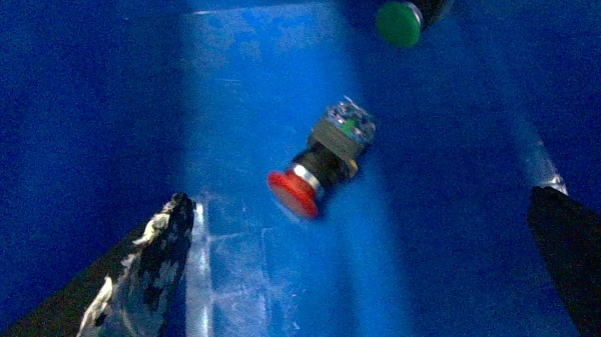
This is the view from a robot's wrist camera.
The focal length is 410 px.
Question: left or right to line up w/ the green-capped button @ (401,24)?
Answer: Right.

Question: distance gripper fingertips→the red-capped button @ (323,159)?
Answer: Around 13.9cm.

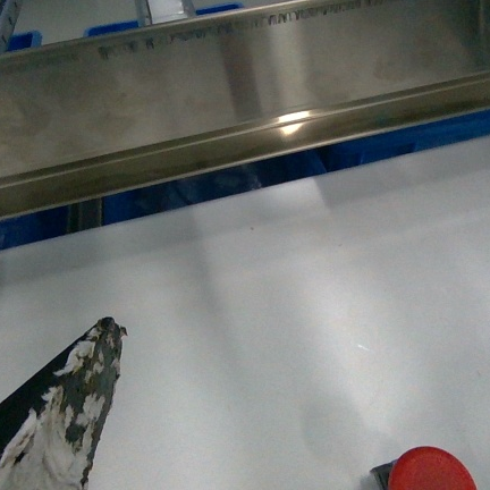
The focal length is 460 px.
Question: left or right to line up w/ the red button @ (431,470)?
Answer: Right.

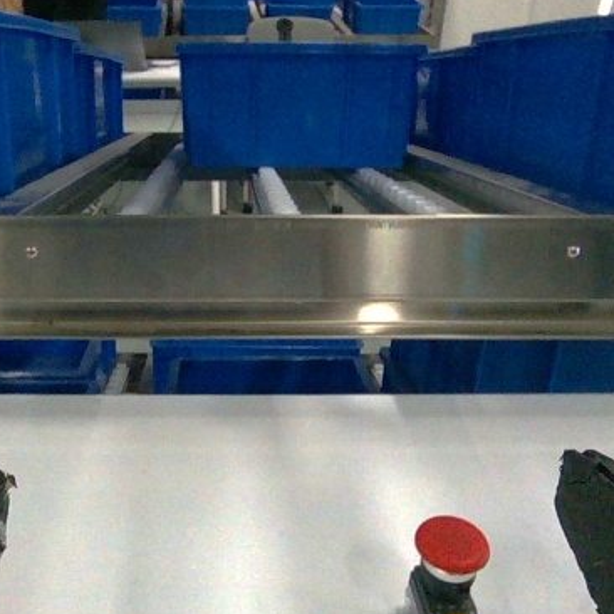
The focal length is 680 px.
Question: left or right to line up w/ the red button @ (452,576)?
Answer: Right.

